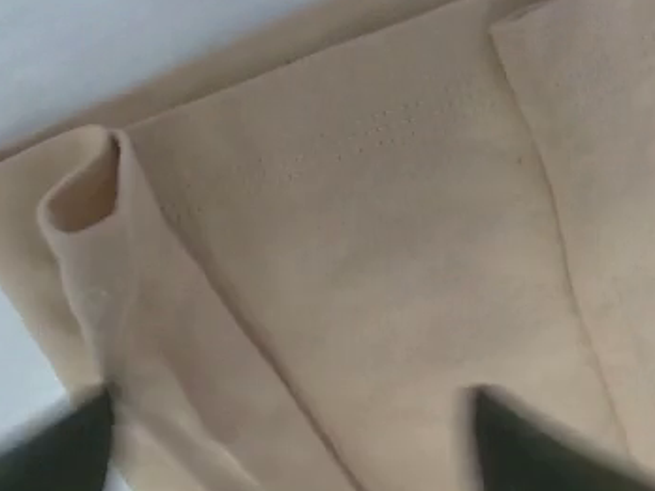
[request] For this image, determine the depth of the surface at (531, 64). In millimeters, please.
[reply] I'd say 174 millimeters.
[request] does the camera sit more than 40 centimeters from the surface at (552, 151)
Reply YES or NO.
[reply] NO.
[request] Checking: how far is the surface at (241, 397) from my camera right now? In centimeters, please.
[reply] The camera is 18.4 centimeters from the surface at (241, 397).
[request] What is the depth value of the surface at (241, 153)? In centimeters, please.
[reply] Roughly 17.5 centimeters from the viewpoint.
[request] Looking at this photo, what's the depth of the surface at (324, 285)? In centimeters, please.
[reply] Estimated at 18.8 centimeters.
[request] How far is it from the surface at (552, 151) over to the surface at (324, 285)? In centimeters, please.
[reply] roughly 6.4 centimeters
